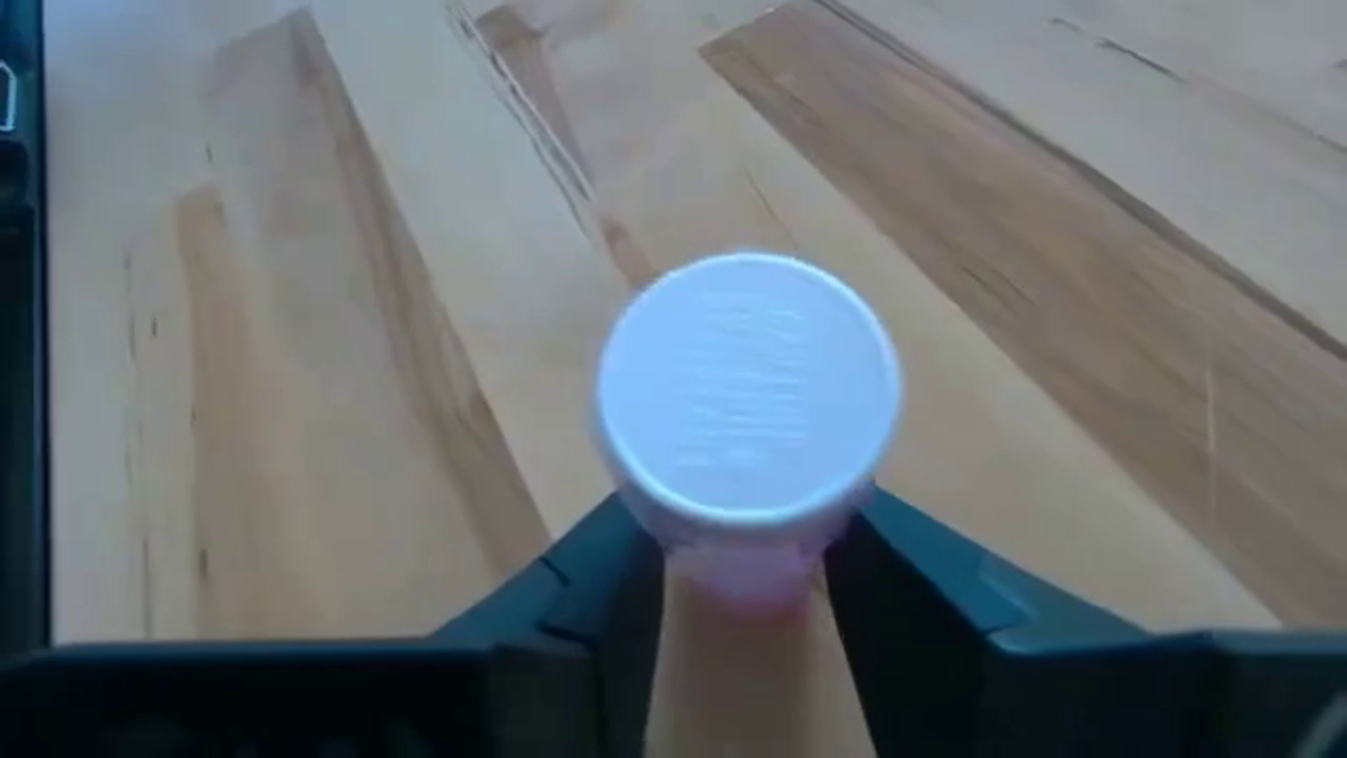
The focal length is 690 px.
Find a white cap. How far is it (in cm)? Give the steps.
Position in the image: (750, 375)
Opposite edges: (596, 392), (901, 392)
Size in pixels = 901 - 596 = 305 px
True size ≈ 2.8 cm
Distance = focal length × true size / size in pixels = 690 × 2.8 / 305 = 6.3 cm
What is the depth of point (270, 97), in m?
0.21
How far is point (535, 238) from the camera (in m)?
0.16
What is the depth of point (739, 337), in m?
0.06
